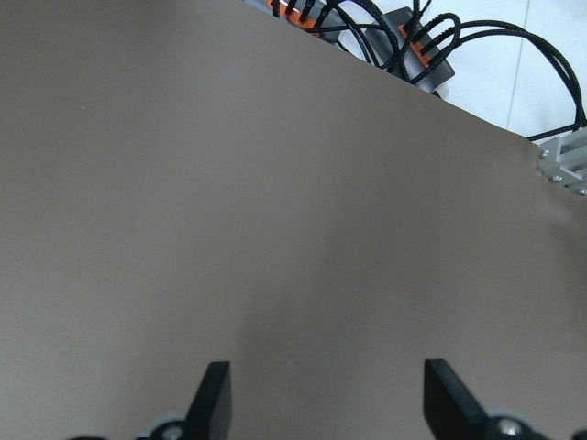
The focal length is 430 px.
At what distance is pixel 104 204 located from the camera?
28.4cm

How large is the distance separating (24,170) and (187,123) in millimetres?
111

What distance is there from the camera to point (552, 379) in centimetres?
35.5

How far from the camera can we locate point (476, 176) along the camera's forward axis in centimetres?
38.0

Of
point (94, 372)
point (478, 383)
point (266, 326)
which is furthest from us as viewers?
point (478, 383)

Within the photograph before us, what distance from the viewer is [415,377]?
1.049ft

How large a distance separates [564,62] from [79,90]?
1.378ft

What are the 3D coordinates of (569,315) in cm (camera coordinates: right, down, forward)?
(24.4, 8.3, 37.7)

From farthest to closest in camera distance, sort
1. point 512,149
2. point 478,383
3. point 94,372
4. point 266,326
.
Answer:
point 512,149 > point 478,383 > point 266,326 > point 94,372

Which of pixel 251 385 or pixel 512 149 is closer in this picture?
pixel 251 385

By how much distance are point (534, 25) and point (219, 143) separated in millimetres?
472

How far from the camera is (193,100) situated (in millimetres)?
319

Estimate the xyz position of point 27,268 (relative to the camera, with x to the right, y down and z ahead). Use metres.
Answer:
(-0.164, 0.028, 0.262)

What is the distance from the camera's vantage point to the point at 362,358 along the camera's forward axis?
1.021 feet

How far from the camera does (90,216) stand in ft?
0.919

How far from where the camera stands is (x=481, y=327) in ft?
1.140

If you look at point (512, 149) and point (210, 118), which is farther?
point (512, 149)

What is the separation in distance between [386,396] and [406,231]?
0.128m

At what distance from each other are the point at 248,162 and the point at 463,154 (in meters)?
0.196

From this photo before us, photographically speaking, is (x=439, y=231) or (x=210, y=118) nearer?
(x=210, y=118)

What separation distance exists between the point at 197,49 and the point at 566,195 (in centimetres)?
35.7

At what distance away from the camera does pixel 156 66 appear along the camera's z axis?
31.6 cm

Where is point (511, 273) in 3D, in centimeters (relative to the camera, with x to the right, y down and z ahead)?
(18.8, 4.4, 36.9)
